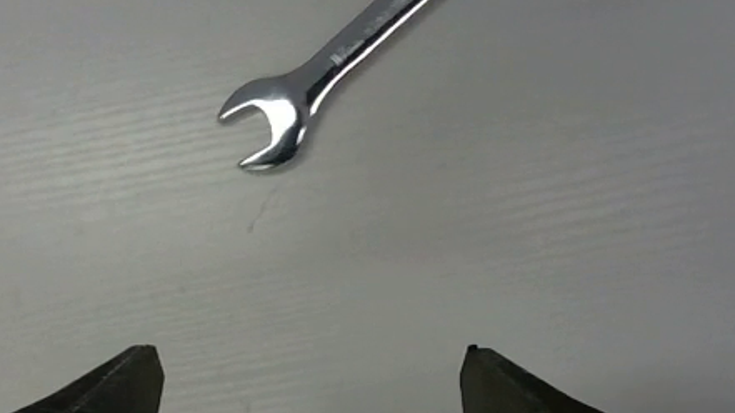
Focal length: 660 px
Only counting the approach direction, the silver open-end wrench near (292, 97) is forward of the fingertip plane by 5 inches.
